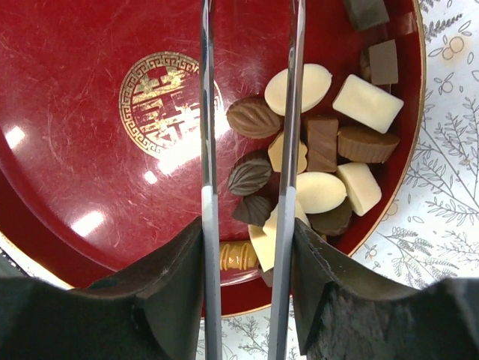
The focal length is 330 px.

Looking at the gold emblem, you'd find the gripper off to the right in this shot.
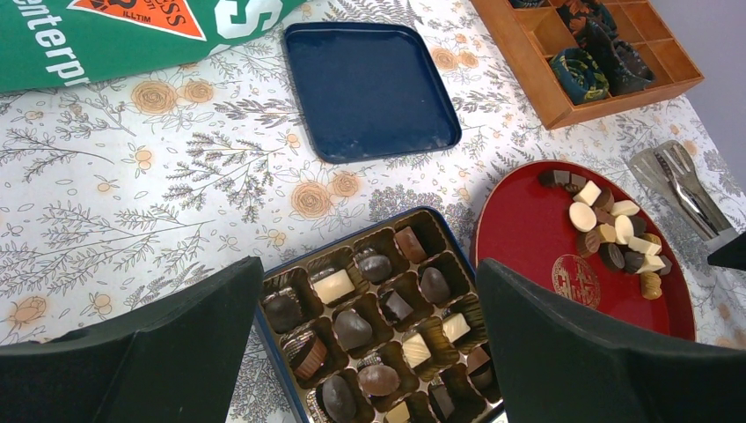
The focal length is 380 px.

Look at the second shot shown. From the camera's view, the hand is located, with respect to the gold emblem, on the left.
